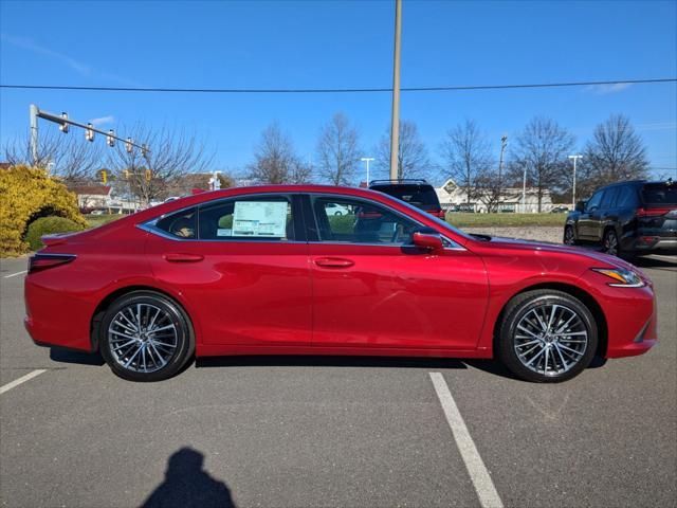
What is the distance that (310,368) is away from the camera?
4.31 m

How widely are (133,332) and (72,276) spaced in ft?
2.19

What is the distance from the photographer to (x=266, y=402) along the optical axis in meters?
3.61

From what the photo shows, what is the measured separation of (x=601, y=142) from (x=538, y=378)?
162 ft

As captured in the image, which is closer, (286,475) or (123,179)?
(286,475)

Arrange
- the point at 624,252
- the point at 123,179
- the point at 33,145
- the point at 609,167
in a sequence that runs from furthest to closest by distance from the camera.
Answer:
the point at 609,167 → the point at 123,179 → the point at 33,145 → the point at 624,252

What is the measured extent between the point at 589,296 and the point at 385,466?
2.18m

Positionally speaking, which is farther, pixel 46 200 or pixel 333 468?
pixel 46 200

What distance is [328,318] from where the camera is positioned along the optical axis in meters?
3.77

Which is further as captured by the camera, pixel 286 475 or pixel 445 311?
pixel 445 311

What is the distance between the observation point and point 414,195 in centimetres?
991

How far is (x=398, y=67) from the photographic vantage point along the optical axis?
15.3 meters

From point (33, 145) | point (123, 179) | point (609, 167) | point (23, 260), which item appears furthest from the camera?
point (609, 167)

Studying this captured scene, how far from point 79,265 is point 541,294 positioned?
3681 mm

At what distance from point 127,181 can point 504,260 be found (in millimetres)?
23911

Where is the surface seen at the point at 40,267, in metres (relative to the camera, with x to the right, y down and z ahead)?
(-2.44, 0.11, 3.96)

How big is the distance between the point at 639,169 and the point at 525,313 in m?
47.9

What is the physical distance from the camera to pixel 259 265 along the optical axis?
3.78 m

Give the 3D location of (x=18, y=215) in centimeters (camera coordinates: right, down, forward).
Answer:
(-928, -112, 1398)

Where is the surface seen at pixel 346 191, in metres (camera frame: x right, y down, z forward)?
(0.07, -0.53, 4.06)

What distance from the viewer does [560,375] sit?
12.7 ft

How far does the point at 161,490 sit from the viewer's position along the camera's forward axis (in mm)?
2574

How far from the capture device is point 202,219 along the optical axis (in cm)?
400
